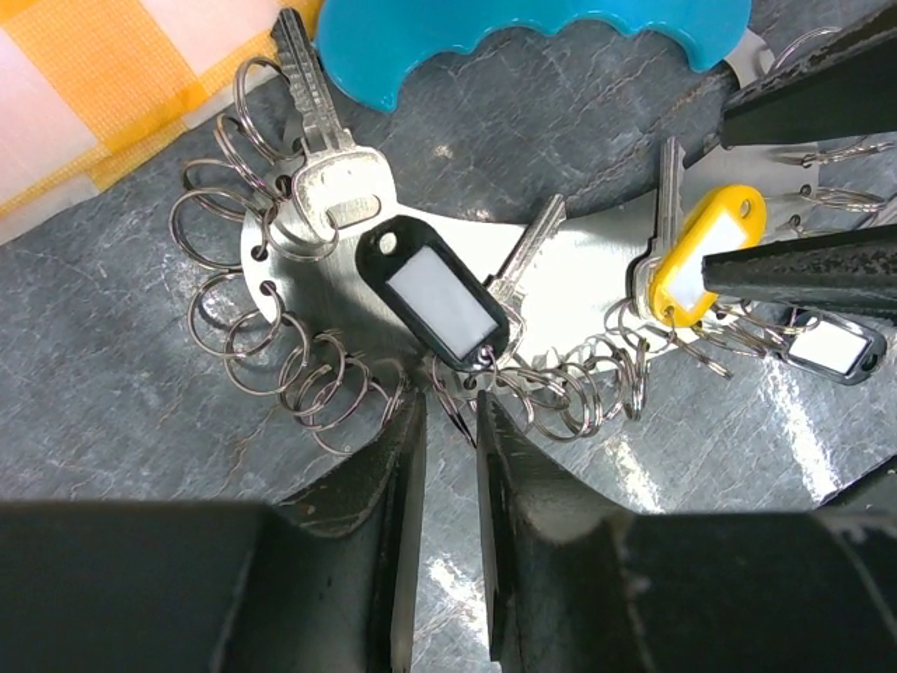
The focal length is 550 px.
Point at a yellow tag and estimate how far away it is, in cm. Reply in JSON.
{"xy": [726, 223], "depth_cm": 16.3}
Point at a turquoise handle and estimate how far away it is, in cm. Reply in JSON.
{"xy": [372, 41], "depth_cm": 12.8}
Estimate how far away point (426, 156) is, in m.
0.144
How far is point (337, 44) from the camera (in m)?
0.126
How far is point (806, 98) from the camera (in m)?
0.090
